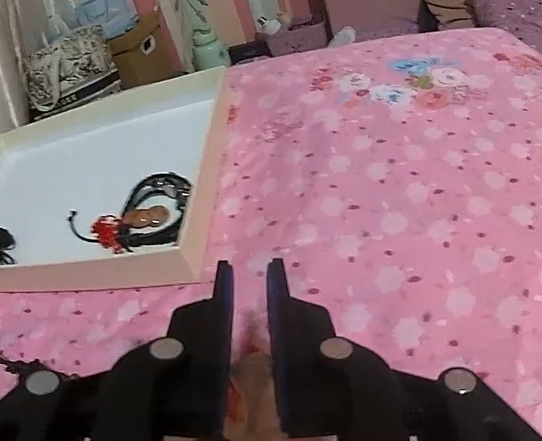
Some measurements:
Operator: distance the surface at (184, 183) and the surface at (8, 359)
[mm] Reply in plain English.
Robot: The straight-line distance between the surface at (184, 183) and the surface at (8, 359) is 184 mm.
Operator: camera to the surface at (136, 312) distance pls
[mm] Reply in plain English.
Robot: The surface at (136, 312) lies at roughly 237 mm from the camera.
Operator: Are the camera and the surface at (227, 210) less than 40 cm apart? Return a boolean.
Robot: True
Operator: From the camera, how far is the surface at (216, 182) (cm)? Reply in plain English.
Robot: From the lens, the surface at (216, 182) is about 29.7 cm away.
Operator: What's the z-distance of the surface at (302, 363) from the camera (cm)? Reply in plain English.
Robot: The surface at (302, 363) has a depth from the camera of 8.2 cm.
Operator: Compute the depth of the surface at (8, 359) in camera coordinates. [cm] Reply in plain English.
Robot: Looking through the camera, the surface at (8, 359) is about 22.5 cm away.
